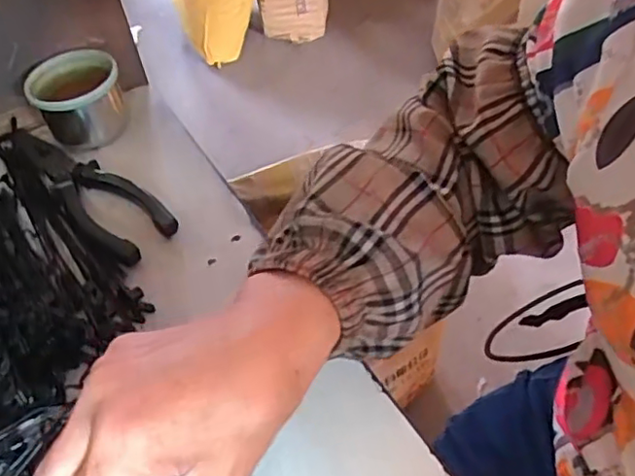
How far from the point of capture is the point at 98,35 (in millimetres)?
497

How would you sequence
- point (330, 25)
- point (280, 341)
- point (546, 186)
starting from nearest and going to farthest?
point (280, 341), point (546, 186), point (330, 25)

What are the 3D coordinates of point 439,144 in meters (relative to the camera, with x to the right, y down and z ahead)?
(0.066, -0.051, 0.328)

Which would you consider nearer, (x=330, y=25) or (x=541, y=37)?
(x=541, y=37)

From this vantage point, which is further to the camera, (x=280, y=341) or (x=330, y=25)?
(x=330, y=25)

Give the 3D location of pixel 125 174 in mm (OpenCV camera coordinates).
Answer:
(-142, -47, 439)

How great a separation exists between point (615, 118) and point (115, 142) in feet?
1.162

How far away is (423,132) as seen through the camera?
33.4cm

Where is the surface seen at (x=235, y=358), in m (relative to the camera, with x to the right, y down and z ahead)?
(-0.033, 0.049, 0.242)

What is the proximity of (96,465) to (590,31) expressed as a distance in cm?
26.9

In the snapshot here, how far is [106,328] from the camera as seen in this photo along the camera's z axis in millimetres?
353

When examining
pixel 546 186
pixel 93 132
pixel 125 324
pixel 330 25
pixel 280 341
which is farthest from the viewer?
pixel 330 25

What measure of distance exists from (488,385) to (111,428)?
3.230 feet

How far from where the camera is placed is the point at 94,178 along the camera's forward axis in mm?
435

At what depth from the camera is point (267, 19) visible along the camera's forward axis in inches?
76.64

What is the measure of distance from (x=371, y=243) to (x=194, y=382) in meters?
0.100

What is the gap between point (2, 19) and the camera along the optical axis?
1.442 feet

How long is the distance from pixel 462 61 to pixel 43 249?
0.968 feet

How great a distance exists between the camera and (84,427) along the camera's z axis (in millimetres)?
231

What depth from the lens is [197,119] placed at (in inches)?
75.38

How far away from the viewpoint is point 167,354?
9.79 inches

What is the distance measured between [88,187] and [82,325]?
13.3cm

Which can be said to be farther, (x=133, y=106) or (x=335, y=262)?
(x=133, y=106)
